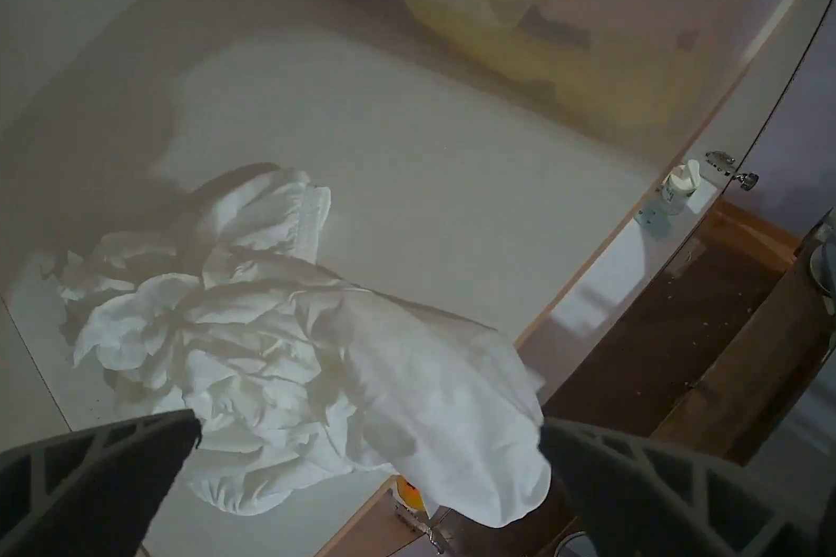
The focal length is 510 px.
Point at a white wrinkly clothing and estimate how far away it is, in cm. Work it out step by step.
Position in the image: (313, 376)
Edges: (203, 500), (376, 292)
Size in the image = √((376 - 203)² + (500 - 292)²) = 271 px
Real size ≈ 15.0 cm
Depth = focal length · real size / size in the image = 510 · 15.0 / 271 = 28.2 cm
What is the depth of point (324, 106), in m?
0.384
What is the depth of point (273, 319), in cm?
26.8
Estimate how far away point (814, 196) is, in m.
0.847
